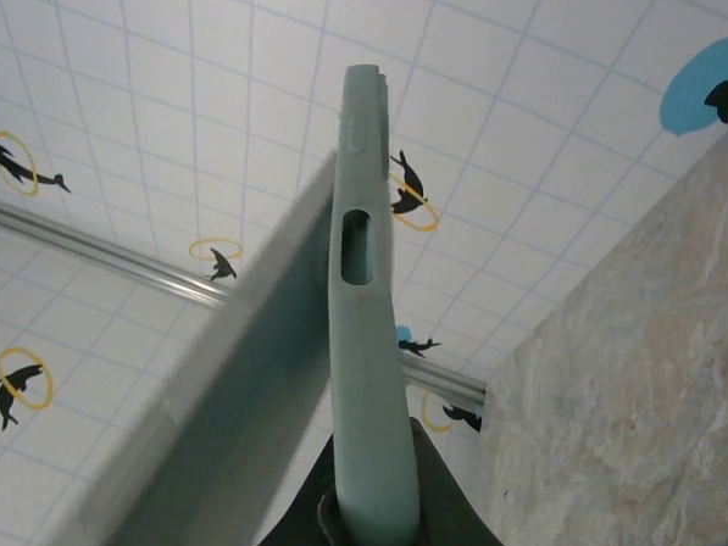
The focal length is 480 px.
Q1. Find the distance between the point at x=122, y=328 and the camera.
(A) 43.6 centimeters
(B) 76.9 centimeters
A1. (B)

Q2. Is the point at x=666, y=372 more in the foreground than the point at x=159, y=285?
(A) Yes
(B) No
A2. (A)

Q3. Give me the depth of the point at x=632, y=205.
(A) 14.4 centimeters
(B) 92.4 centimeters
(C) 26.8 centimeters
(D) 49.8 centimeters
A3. (D)

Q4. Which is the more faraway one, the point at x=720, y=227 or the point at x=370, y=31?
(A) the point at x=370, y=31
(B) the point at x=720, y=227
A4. (A)

